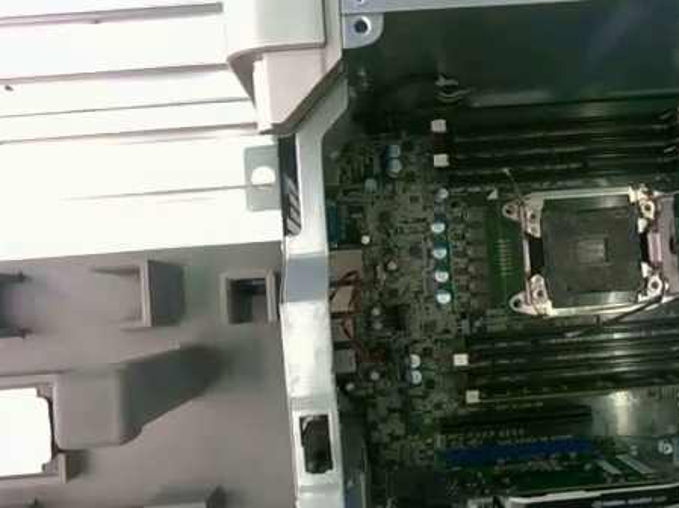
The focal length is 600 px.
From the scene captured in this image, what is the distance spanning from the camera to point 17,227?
38.9 centimetres

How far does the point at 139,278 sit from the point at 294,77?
20.6cm

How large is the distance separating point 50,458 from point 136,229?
14.5 centimetres

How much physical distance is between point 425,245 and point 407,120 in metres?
0.08

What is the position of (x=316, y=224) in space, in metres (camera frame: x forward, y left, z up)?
(0.224, 0.008, 0.011)

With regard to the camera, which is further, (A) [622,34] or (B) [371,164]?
(B) [371,164]

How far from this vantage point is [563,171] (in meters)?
0.35

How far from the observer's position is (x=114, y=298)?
376 millimetres

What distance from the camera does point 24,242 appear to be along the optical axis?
0.39 meters

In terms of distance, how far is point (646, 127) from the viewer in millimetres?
352

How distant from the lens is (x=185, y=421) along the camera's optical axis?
36.9cm

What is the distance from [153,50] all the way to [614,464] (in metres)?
0.37

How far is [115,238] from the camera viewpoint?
0.38 metres

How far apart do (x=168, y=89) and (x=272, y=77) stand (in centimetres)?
19.7

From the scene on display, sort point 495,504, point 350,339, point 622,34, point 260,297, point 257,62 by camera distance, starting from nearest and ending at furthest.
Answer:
point 257,62 < point 622,34 < point 495,504 < point 350,339 < point 260,297

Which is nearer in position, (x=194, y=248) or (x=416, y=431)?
(x=416, y=431)

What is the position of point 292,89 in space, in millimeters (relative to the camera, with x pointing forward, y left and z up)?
(216, 16, 58)

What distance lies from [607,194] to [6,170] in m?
0.37

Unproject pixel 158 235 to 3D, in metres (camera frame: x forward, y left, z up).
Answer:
(0.383, 0.113, 0.012)

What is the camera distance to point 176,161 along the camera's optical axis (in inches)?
15.22

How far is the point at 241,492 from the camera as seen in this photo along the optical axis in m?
0.36

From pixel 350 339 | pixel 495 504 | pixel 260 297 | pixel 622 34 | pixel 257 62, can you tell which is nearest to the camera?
pixel 257 62
